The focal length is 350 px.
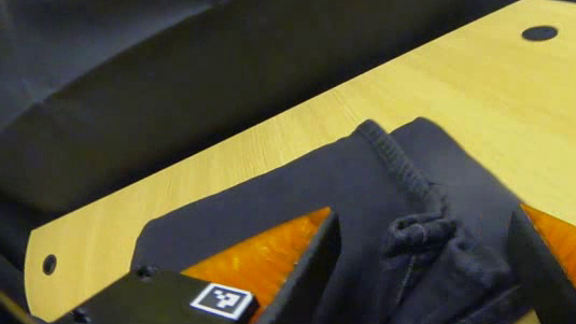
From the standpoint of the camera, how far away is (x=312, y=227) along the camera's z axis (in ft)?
0.494

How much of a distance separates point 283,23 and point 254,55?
0.062 meters

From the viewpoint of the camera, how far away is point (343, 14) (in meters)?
0.430

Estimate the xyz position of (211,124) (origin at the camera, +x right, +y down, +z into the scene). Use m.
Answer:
(-0.110, -0.053, 0.484)

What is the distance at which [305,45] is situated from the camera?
17.54 inches

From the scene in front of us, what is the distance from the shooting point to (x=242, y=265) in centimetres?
12.2

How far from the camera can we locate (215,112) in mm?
475

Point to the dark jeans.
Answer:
(410, 236)

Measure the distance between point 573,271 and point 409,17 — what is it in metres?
0.482

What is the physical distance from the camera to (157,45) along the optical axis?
404 mm

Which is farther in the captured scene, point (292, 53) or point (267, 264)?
point (292, 53)

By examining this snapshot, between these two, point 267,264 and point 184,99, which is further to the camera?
point 184,99

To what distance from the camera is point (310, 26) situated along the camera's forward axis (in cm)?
43.1

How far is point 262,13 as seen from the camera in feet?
1.341

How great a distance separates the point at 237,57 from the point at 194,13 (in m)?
0.088

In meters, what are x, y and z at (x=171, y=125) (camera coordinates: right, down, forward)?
(-0.168, -0.047, 0.472)

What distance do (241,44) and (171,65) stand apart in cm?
10.0
